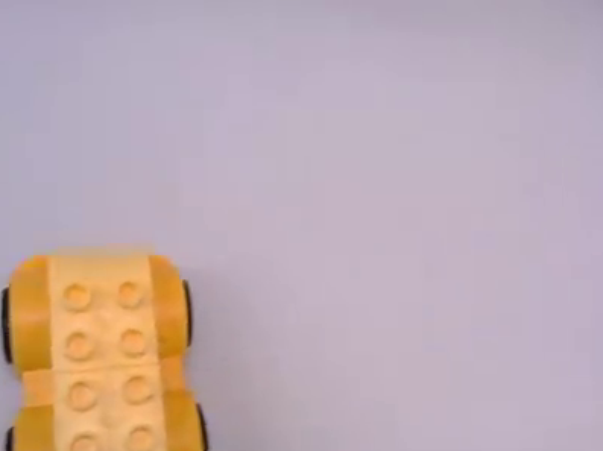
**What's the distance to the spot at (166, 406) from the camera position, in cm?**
I'd say 19.9 centimetres.

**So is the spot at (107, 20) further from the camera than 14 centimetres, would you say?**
yes

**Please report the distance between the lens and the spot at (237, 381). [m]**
Estimated at 0.242 metres.

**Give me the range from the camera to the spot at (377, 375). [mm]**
Its depth is about 261 millimetres.

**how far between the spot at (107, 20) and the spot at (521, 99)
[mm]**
About 240 millimetres apart.

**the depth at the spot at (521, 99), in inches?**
Estimated at 14.6 inches.

